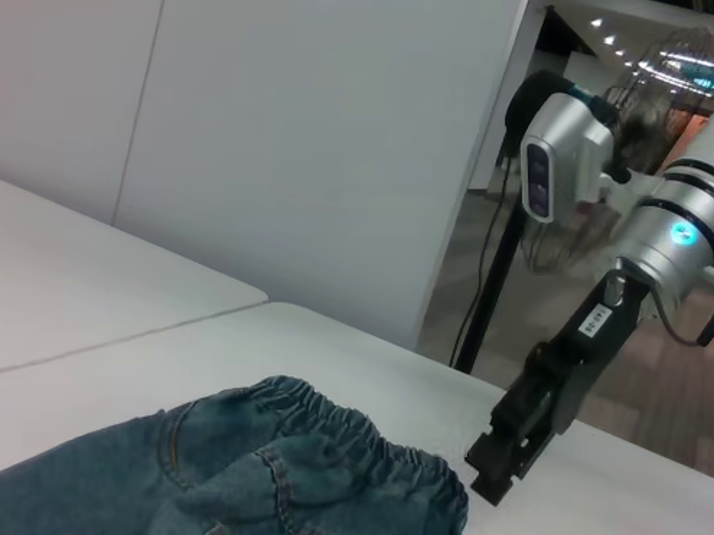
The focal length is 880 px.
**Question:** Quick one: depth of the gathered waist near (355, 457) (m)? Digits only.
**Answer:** 0.480

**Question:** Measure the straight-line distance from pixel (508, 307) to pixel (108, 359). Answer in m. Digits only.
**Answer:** 3.844

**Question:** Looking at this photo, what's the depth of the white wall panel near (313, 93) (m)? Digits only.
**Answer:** 0.920

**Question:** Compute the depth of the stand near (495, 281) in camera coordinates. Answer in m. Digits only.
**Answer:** 1.734

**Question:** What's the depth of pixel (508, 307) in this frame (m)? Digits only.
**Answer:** 4.351

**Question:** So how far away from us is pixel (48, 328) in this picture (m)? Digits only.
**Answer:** 0.645

